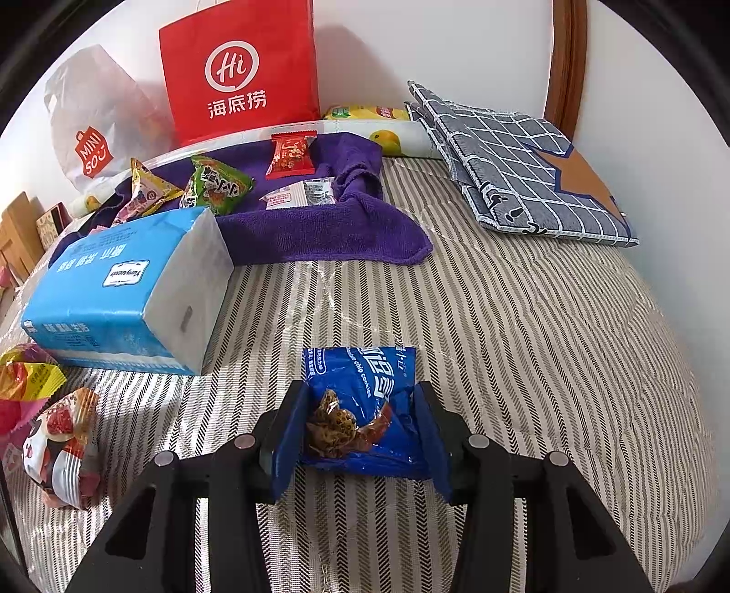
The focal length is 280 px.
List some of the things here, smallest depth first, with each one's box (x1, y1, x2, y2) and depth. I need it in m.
- purple towel: [49, 133, 433, 265]; 0.170 m
- green snack packet: [180, 155, 254, 216]; 0.192 m
- white red snack packet: [261, 177, 336, 210]; 0.203 m
- pink yellow snack packet: [112, 158, 183, 227]; 0.229 m
- folded checkered cloth: [407, 82, 638, 246]; 0.242 m
- red snack packet: [266, 130, 317, 179]; 0.270 m

